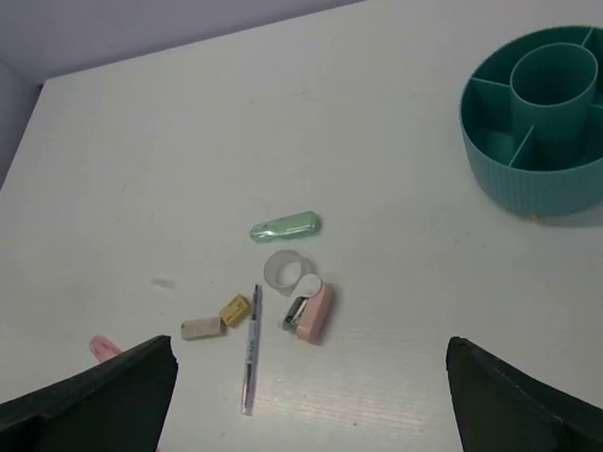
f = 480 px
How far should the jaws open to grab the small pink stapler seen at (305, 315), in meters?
Best guess: 0.042 m.

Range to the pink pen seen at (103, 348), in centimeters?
Somewhere near 58.9 cm.

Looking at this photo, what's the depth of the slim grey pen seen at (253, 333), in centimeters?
I'd estimate 52.0 cm.

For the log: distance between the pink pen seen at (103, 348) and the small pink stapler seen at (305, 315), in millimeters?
That's roughly 283 mm.

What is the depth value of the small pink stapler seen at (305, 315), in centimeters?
That's 48.1 cm.

